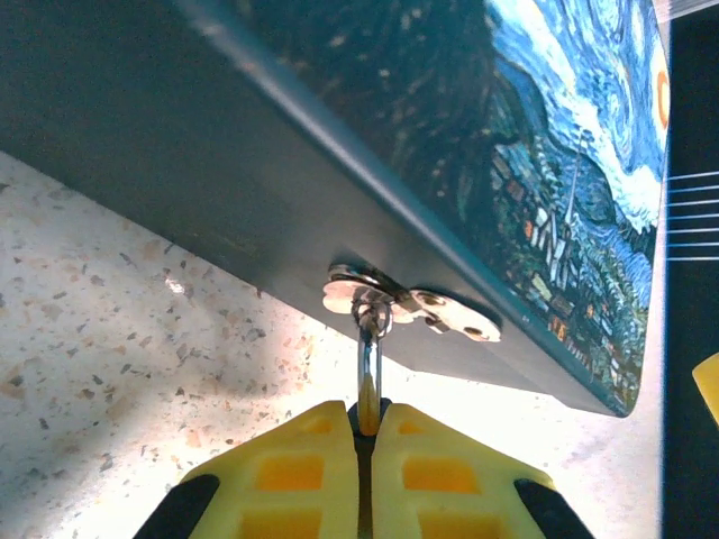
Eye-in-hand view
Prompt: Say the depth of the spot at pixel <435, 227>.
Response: 0.055 m

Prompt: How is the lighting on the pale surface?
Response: Bright, washed out in places

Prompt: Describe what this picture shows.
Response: A yellow two-fingered gripper is at the metal clasp of a dark box with a swirling blue painting on it, resting on a pale speckled surface.

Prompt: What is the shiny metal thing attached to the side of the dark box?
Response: A clasp

